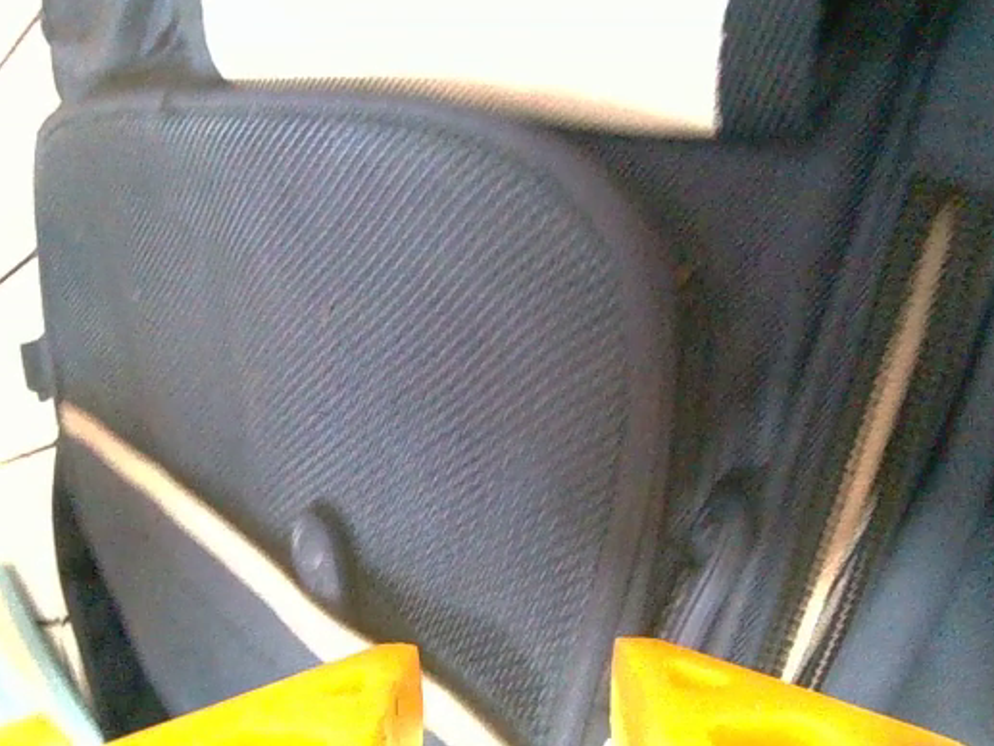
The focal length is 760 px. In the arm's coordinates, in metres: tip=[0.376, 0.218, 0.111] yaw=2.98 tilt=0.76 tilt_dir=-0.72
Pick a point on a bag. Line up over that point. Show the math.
Bag: at (531, 300)
Where the gripper would land: (619, 620)
Gap right in the picture ≈ -0.013 m
Gap up in the picture ≈ 0.048 m
Picture right, in the arm's axes = (cos(yaw), sin(yaw)) = (cos(2.98), sin(2.98)) = (-0.987, 0.161)
Picture up, in the arm's axes = (-sin(yaw), cos(yaw)) = (-0.161, -0.987)
Move = gap right * picture right + gap up * picture up = -0.013 * (-0.987, 0.161) + 0.048 * (-0.161, -0.987) = (0.005, -0.049) m
Target = tip + move = (0.376, 0.218) + (0.005, -0.049) = (0.381, 0.169) m
Length of the move = sqrt(0.005^2 + (-0.049)^2) = 0.049 m
Lined up already (within 0.02 m)? 0.049 >= 0.02, so no
